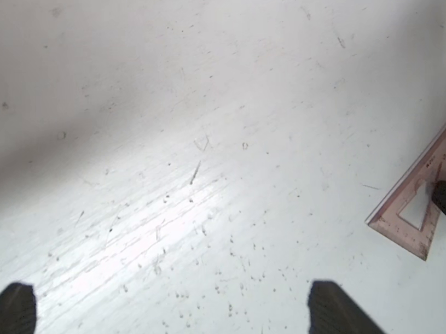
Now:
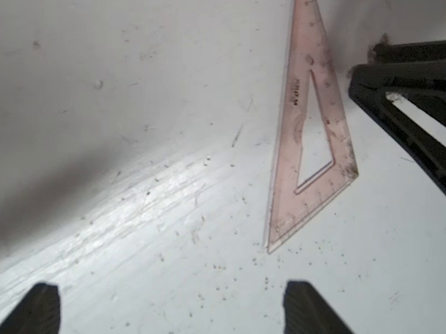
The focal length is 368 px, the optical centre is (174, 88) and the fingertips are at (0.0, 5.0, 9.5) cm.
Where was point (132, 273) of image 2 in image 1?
[98, 303]
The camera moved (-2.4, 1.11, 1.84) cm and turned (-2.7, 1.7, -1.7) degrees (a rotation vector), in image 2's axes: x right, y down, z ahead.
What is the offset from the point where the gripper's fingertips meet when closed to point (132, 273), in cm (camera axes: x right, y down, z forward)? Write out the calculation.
Match in image 1: (98, 303)
Lens distortion: small
Corrected for the turn = (98, 303) rotated by (2.7, -1.7, 1.7) degrees = (83, 279)
Parallax in x = 83 - 132 = -49 px
Pixels from centre = 83 - 174 = -91 px
Depth = (focal length · move right - pixels from centre · move ahead) / parallax = (368 · (-2.4) - (-91) · 1.84) / (-49) = (-883.2 - (-167.44)) / (-49) = -715.76 / (-49) = 14.6 cm
Right of the camera ≈ -1.6 cm
Down from the camera ≈ 6.9 cm
From the fingertips = (right, down, depth) - fingertips = (-1.6, 6.9, 14.6) - (0.0, 5.0, 9.5) = (-1.6, 1.9, 5.1) cm
Is that point where the fingertips would close? no
